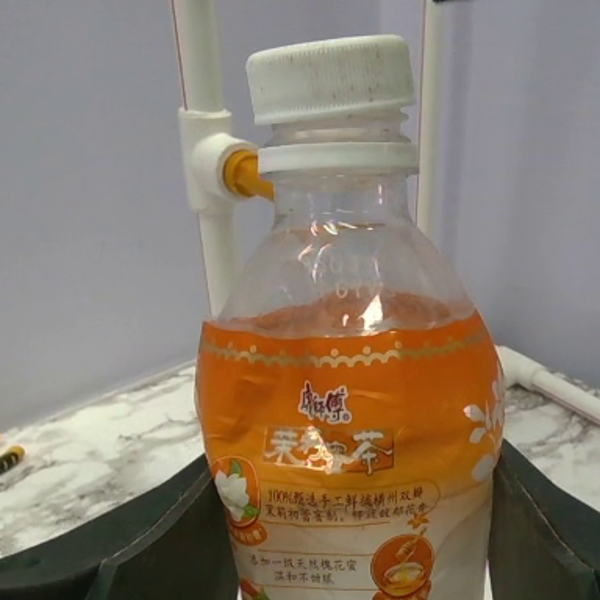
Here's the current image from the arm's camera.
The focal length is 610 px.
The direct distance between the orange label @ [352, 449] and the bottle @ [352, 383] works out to 1.1 cm.
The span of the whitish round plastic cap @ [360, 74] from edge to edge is 1.2 cm.
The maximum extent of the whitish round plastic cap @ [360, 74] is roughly 2.8 cm.
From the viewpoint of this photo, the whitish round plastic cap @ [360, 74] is 10.1 cm away.
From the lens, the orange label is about 10.1 cm away.
